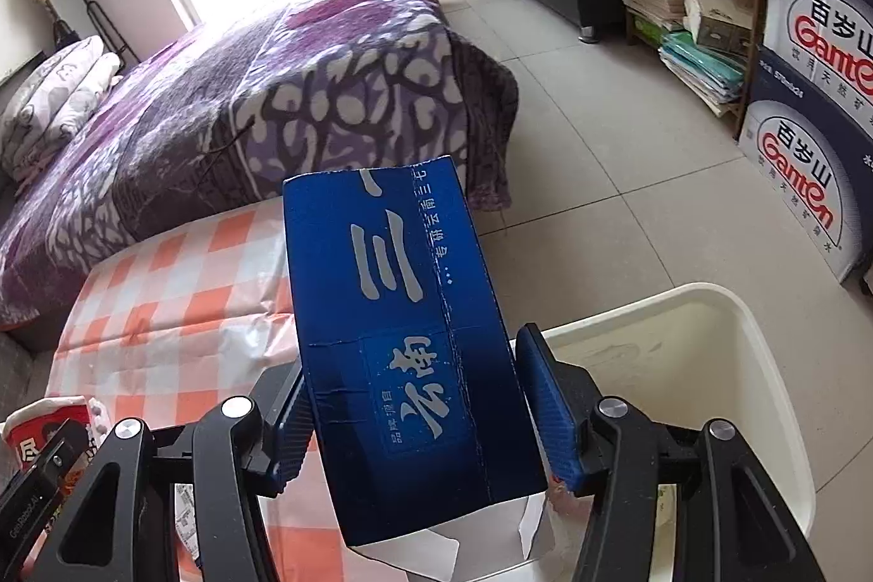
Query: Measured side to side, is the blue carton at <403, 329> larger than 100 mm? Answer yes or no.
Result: No.
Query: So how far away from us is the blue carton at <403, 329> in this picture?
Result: About 101 mm from the camera.
